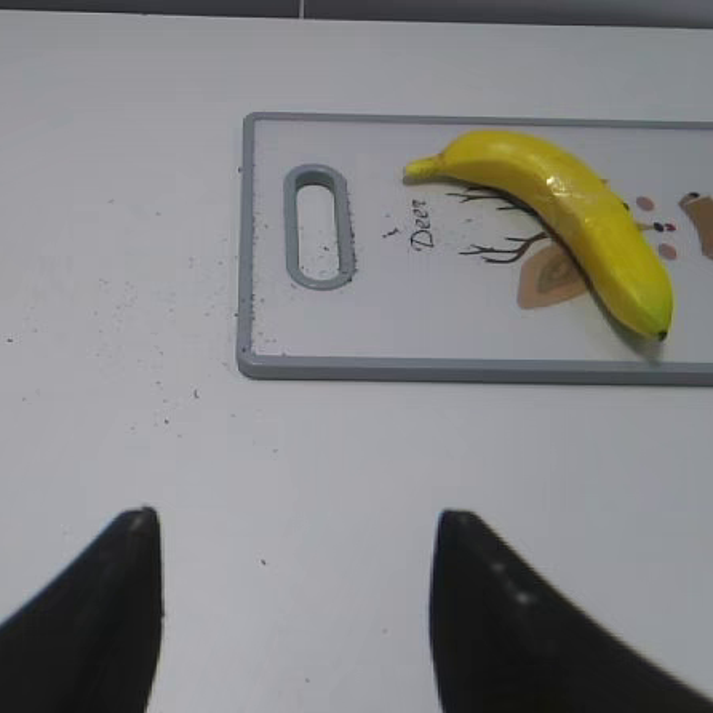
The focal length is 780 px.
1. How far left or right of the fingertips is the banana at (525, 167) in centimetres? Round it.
Approximately 14 centimetres right.
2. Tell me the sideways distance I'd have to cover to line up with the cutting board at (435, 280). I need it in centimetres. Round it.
9 centimetres right to line up with the cutting board.
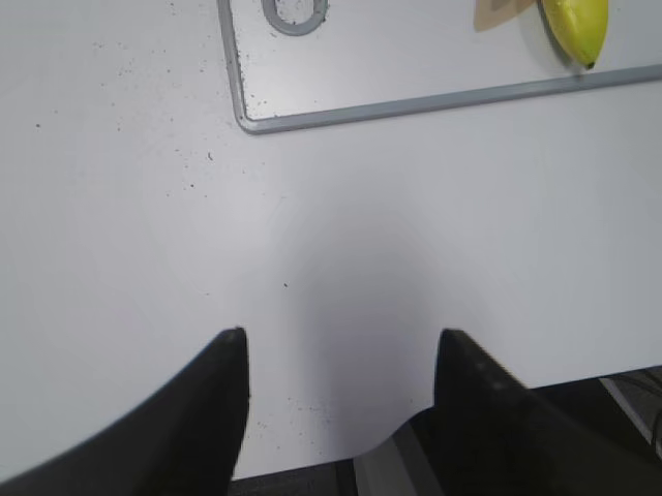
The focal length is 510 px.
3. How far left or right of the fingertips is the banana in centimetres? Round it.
Approximately 14 centimetres right.
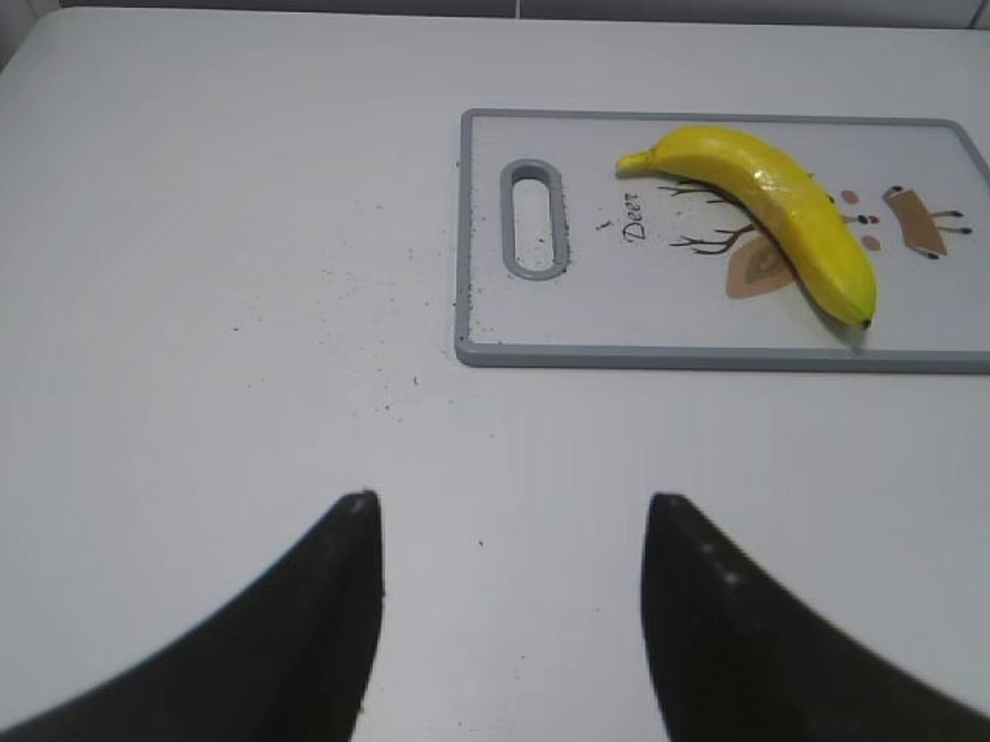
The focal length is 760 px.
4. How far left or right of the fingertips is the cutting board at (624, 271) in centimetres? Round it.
Approximately 7 centimetres right.
